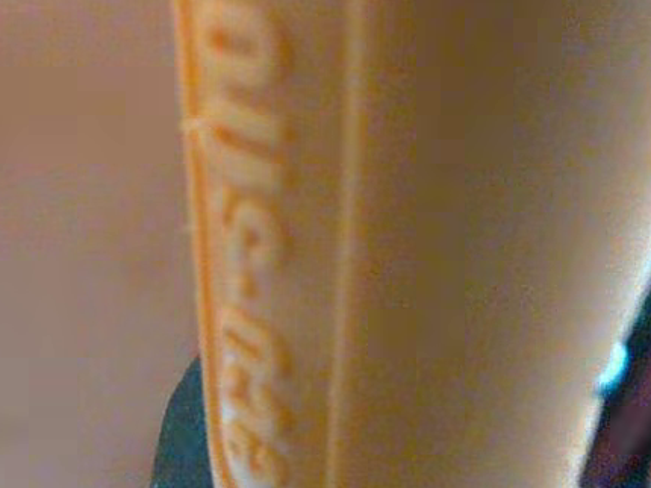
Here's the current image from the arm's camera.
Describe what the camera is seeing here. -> A yellowish-orange object with raised lettering along one side fills much of the view at very close range. To its left is a plain brownish-pink area with a dark shape near the bottom, and there is another dark area with a small bright bluish spot at the right edge.
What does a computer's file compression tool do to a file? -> It makes the file smaller
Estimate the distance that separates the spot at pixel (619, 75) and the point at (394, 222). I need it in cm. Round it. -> 2
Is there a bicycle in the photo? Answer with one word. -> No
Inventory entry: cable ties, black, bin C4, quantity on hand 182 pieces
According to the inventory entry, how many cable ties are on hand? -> 182 pieces
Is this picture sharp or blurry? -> It is blurry, with soft edges and a grainy look.
